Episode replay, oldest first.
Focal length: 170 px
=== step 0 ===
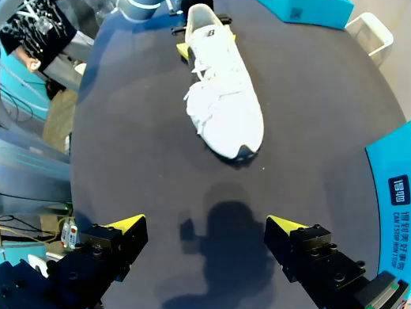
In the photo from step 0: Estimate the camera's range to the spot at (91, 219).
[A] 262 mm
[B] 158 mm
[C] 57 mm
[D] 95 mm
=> [A]
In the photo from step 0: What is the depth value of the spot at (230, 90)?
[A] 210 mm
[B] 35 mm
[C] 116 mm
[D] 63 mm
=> [A]
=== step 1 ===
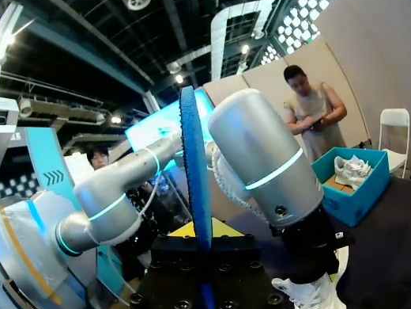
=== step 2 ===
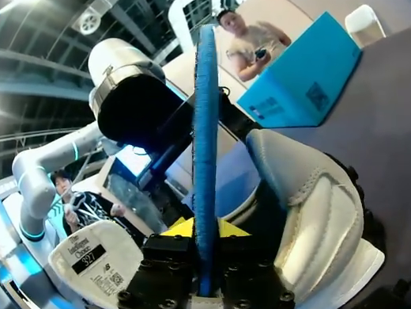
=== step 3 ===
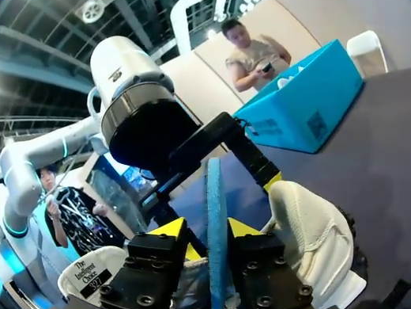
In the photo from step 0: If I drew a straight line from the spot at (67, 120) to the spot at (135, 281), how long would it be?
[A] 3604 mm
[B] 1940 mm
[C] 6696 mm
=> [B]
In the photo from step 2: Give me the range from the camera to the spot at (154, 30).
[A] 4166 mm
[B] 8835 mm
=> [A]
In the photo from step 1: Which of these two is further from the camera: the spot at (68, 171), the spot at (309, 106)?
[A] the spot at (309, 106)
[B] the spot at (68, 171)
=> [B]
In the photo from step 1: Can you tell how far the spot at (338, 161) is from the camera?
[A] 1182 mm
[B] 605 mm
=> [B]
